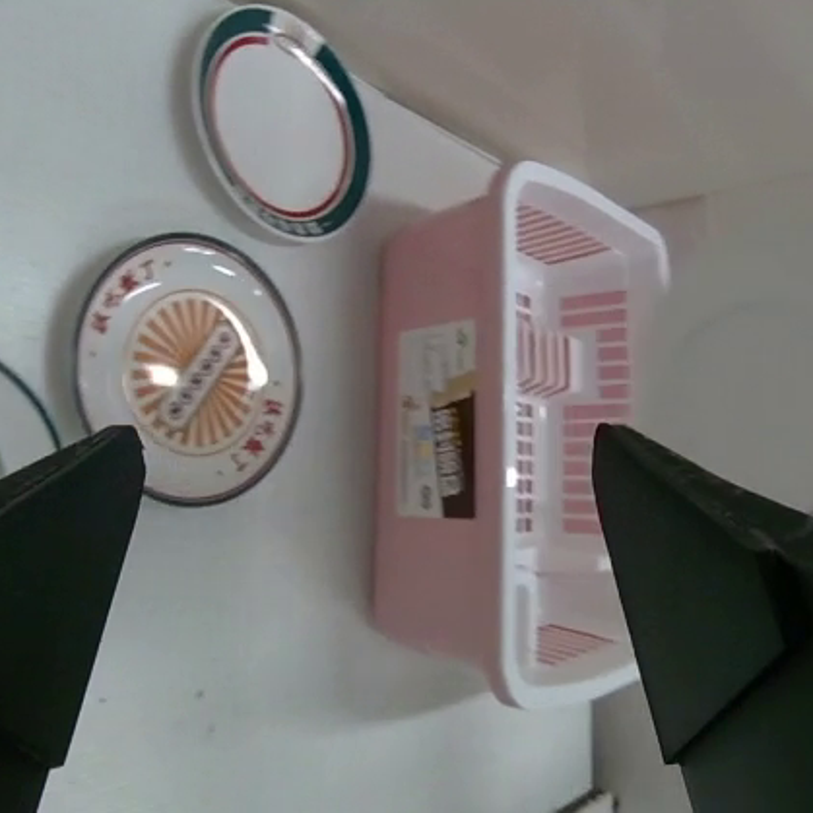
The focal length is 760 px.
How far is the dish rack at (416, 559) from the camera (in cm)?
55.0
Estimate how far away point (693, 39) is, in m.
0.615
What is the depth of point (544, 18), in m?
0.593
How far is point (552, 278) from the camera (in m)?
0.837
